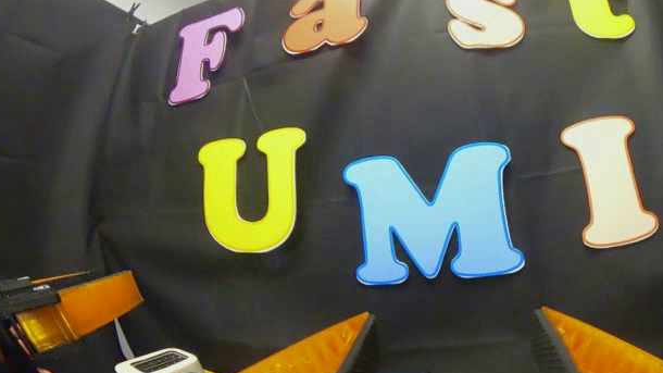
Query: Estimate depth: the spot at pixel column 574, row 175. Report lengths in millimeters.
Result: Approx. 563 mm
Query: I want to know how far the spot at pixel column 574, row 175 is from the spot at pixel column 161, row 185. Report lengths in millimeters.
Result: Approx. 1039 mm
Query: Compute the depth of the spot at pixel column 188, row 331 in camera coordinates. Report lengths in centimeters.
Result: Approx. 85.8 cm
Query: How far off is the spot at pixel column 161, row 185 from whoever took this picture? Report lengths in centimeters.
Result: Approx. 92.6 cm
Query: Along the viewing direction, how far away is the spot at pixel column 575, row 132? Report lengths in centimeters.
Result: Approx. 56.9 cm
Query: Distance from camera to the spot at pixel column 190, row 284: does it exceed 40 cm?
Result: Yes
